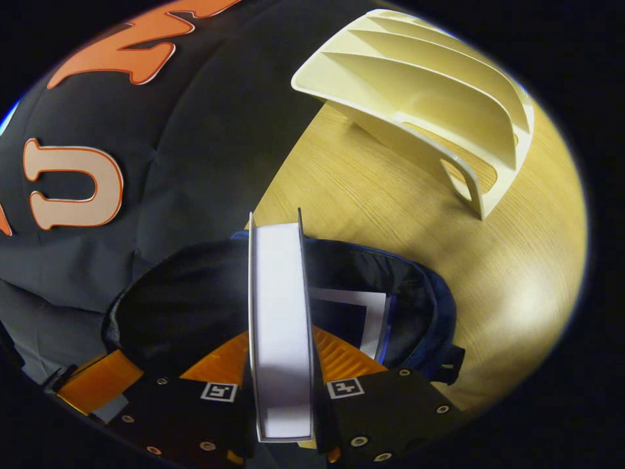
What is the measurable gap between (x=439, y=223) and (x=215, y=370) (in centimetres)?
27.2

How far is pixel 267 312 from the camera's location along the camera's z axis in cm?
11.8

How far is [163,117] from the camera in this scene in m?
0.26

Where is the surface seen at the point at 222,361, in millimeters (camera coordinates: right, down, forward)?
(-45, 80, 87)

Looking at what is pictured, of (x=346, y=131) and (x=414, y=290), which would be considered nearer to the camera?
(x=414, y=290)

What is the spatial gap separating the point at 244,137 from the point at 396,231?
1.208ft

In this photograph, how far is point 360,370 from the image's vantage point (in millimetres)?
82

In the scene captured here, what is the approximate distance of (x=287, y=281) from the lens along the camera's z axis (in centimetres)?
13.0

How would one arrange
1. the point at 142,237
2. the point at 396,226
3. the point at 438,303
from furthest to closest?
1. the point at 142,237
2. the point at 396,226
3. the point at 438,303

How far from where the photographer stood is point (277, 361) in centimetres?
9.9

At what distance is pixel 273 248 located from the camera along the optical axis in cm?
14.2

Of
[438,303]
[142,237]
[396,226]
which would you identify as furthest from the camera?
[142,237]

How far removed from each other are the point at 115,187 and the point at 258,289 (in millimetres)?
449

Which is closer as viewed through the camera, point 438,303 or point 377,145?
point 438,303

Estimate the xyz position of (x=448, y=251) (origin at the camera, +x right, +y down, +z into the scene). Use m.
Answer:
(0.167, 0.022, 0.213)

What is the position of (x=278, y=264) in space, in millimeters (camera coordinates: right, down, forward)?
(-22, 22, 136)

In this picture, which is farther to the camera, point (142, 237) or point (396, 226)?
point (142, 237)

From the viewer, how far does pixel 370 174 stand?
313mm

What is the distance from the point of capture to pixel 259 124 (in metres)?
0.39

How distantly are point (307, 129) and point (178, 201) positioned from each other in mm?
373

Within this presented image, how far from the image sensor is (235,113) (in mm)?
334

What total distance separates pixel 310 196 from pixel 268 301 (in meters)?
0.32

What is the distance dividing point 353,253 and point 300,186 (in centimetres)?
25.7
